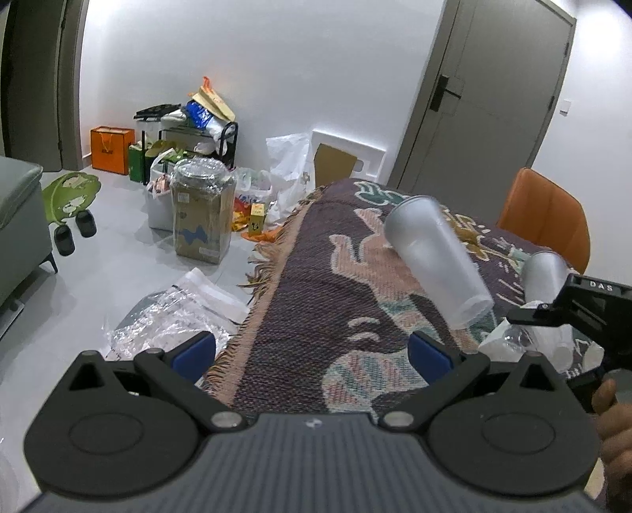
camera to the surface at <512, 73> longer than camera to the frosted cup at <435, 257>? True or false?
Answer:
True.
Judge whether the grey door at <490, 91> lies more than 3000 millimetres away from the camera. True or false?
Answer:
False.
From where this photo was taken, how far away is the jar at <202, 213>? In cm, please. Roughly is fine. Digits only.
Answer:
120
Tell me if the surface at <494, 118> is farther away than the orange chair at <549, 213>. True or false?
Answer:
True.
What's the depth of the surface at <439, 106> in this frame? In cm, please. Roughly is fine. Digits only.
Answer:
141
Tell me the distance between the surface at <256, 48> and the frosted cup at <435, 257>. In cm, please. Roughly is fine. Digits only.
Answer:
172
